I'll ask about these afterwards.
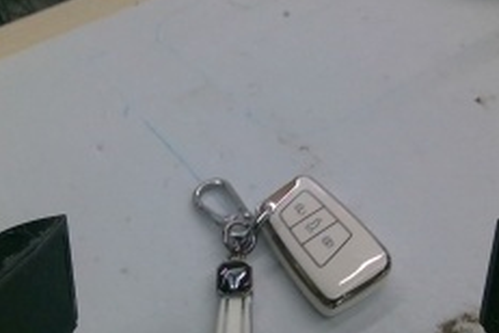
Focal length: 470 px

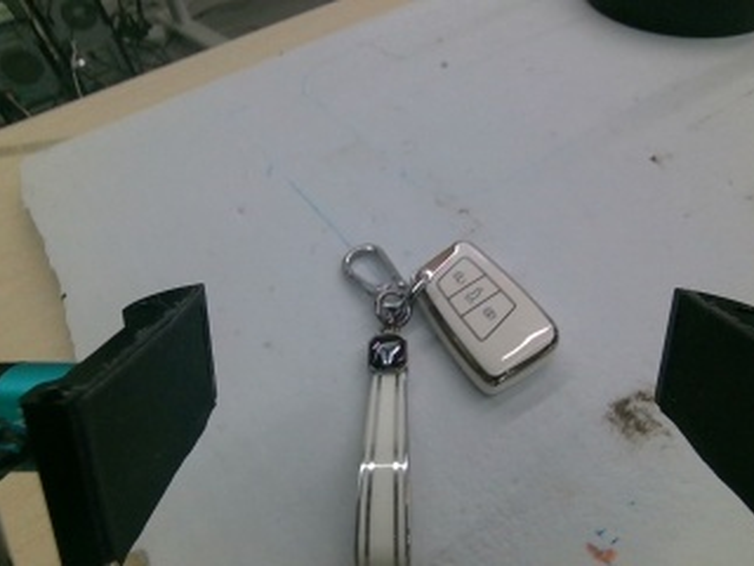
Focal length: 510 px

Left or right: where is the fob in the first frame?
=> Right
